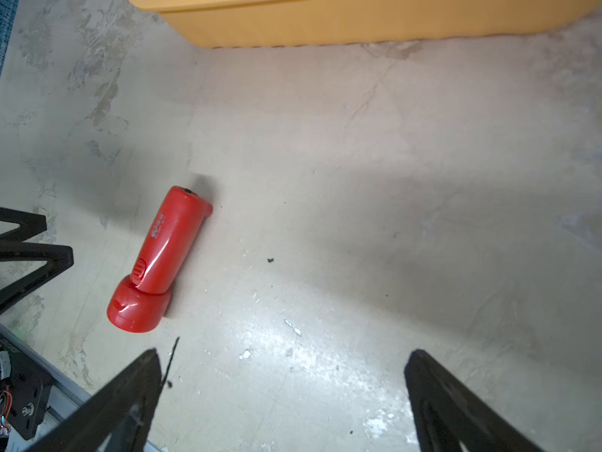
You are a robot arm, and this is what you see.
From the end effector fingertips to the red flashlight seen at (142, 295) it is 17.2 cm.
